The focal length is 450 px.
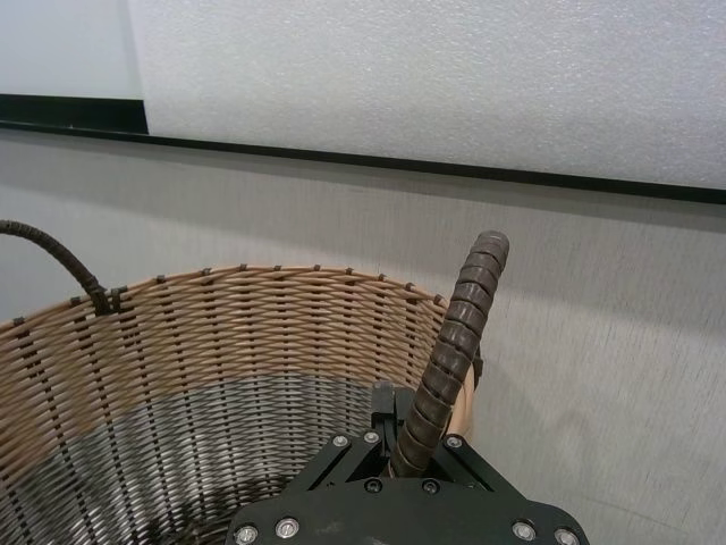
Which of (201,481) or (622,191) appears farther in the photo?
(201,481)

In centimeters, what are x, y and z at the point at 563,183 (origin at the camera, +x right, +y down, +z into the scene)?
(17.6, -8.0, 39.1)

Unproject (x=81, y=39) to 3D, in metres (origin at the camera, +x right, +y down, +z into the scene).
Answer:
(-0.408, -0.341, 0.641)

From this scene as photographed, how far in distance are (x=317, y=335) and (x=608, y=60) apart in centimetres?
35.7

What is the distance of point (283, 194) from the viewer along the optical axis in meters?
0.572

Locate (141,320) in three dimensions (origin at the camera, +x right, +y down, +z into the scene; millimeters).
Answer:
(-206, 42, 413)

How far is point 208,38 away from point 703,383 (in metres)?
0.639

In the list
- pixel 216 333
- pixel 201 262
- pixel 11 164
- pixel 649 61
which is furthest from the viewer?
pixel 11 164

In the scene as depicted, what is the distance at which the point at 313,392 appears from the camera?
48.3 cm

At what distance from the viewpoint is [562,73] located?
0.369 m

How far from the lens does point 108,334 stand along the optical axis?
0.394m

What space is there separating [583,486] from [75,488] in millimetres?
517

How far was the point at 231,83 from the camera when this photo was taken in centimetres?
52.9

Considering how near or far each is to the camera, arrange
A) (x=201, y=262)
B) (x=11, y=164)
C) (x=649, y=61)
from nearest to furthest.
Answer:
(x=649, y=61), (x=201, y=262), (x=11, y=164)

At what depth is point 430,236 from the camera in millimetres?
495

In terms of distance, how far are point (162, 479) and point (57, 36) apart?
0.663 metres

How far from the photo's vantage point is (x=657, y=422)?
445mm

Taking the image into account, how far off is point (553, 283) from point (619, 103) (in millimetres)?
173

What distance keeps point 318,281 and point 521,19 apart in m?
0.295

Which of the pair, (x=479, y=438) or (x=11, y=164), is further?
(x=11, y=164)

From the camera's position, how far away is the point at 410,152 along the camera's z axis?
456mm

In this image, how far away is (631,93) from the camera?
1.152 ft
